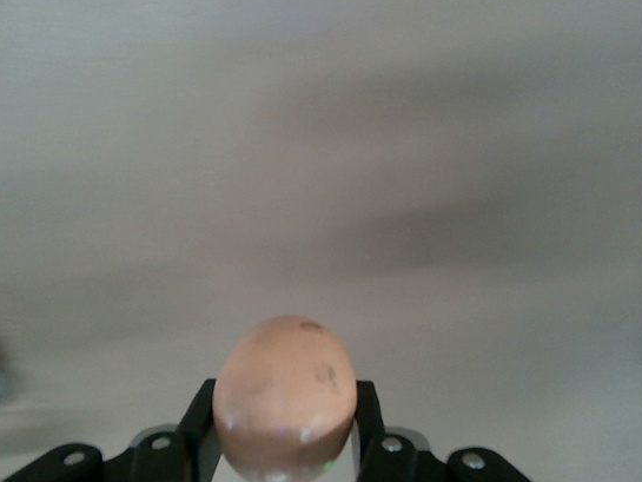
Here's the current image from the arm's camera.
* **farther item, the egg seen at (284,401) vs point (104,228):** point (104,228)
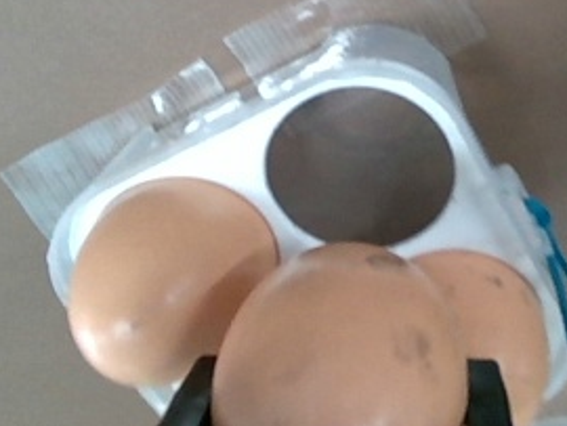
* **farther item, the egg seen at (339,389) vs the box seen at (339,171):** box
